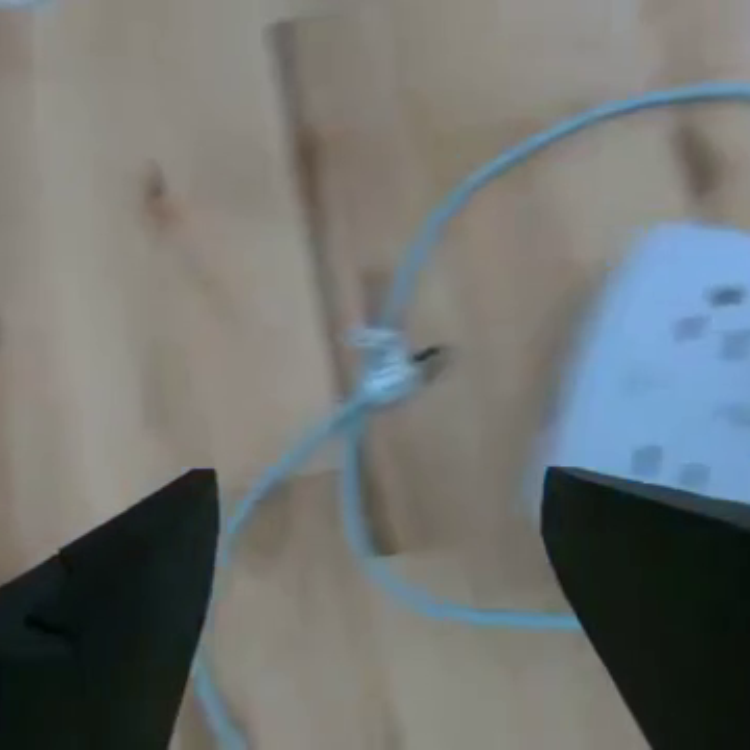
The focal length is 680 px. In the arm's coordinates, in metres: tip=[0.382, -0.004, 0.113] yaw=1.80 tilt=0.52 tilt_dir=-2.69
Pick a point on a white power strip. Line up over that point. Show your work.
White power strip: at (682, 415)
Going straight down, the gripper lands at: (391, 484)
Gap right in the picture ≈ 0.076 m
Gap up in the picture ≈ 0.019 m
Picture right, in the arm's axes = (cos(yaw), sin(yaw)) = (cos(1.80), sin(1.80)) = (-0.227, 0.974)
Picture up, in the arm's axes = (-sin(yaw), cos(yaw)) = (-0.974, -0.227)
Move = gap right * picture right + gap up * picture up = 0.076 * (-0.227, 0.974) + 0.019 * (-0.974, -0.227) = (-0.036, 0.070) m
Goal = tip + move = (0.382, -0.004) + (-0.036, 0.070) = (0.346, 0.066) m
Length of the move = sqrt((-0.036)^2 + 0.070^2) = 0.079 m
Lined up already (within 0.02 m)? 0.079 >= 0.02, so no
